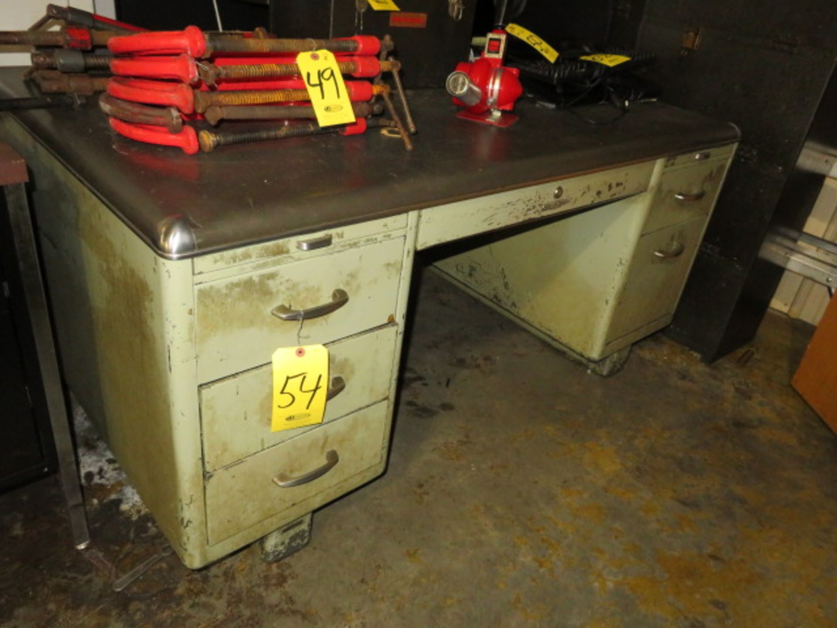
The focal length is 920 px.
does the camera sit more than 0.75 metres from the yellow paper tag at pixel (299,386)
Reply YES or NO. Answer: YES
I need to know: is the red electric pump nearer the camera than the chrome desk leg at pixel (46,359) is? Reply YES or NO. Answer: NO
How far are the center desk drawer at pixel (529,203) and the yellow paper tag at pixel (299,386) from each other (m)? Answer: 0.69
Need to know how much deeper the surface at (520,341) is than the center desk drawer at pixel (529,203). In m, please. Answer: 0.95
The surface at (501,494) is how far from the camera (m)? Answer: 2.37
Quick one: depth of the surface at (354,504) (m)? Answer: 2.29
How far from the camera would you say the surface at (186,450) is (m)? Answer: 1.74
